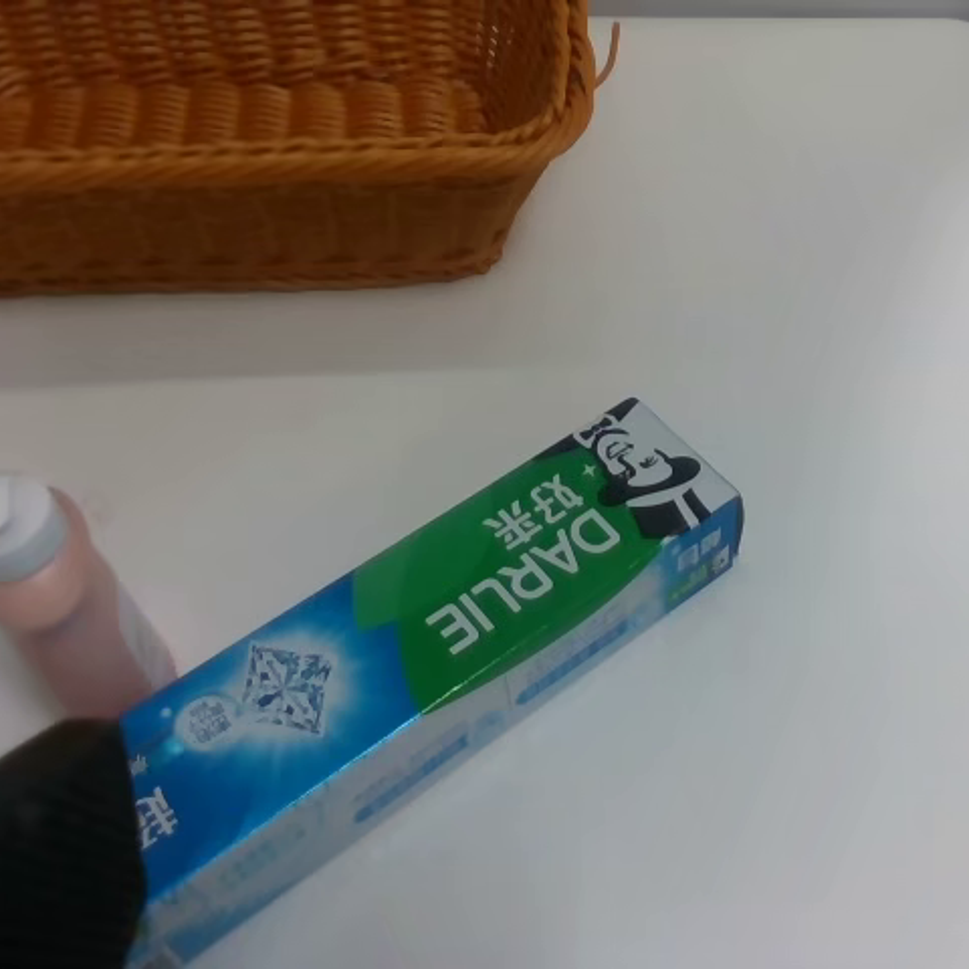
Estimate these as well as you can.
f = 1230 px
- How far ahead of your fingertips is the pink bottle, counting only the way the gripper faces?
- The axial distance from the jaws to the pink bottle is 0.203 meters.
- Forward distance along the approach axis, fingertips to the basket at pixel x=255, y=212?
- The remaining forward travel before the fingers are even with the basket is 0.384 meters.
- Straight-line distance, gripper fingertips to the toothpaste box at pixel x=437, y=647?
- The toothpaste box lies roughly 0.270 meters from the fingertips.
